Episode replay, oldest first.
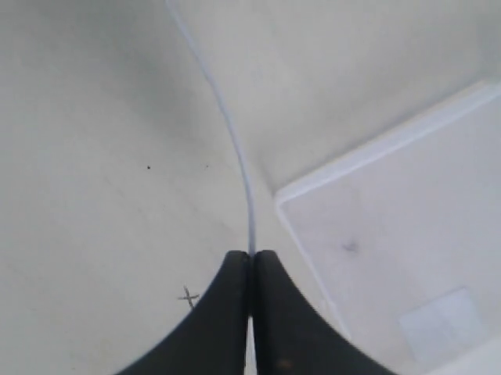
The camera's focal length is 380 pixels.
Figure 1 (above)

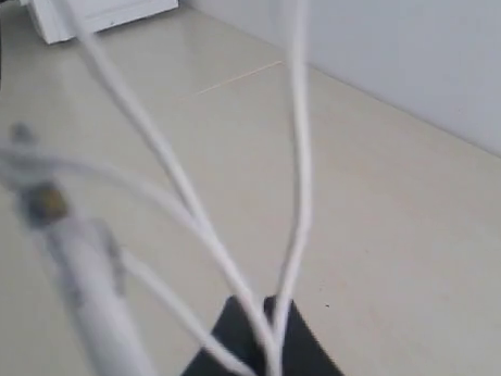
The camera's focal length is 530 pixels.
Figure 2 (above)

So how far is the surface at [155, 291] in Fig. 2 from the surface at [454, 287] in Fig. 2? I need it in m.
0.286

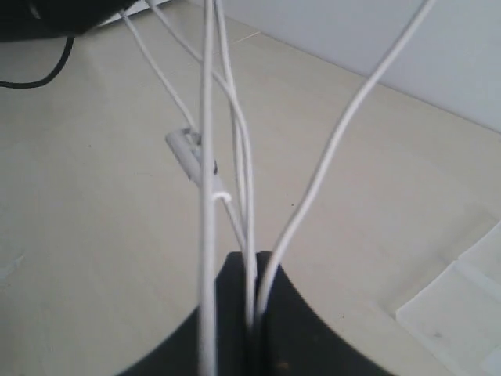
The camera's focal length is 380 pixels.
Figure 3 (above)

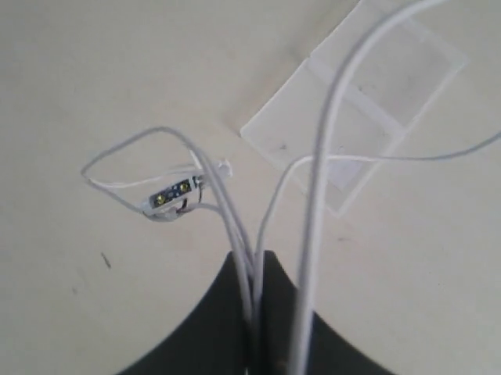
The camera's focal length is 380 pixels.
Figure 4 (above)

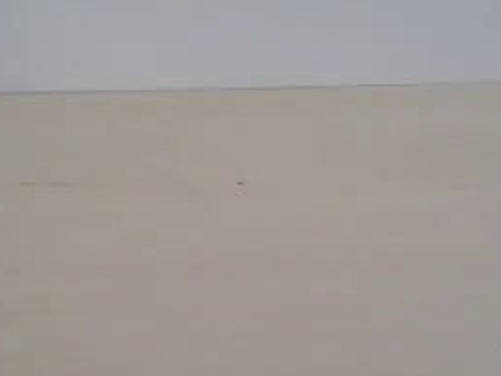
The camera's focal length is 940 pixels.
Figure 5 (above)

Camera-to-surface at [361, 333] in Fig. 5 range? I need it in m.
0.453

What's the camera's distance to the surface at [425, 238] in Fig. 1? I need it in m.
0.157

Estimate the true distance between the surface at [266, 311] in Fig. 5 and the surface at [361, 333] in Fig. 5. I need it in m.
0.047

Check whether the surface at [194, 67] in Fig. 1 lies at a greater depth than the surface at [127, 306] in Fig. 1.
no

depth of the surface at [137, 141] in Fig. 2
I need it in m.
0.775

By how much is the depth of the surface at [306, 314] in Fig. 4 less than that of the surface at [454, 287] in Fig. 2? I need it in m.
0.413

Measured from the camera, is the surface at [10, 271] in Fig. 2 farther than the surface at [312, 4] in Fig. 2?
no

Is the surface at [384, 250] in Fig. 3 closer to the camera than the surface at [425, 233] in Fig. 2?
yes

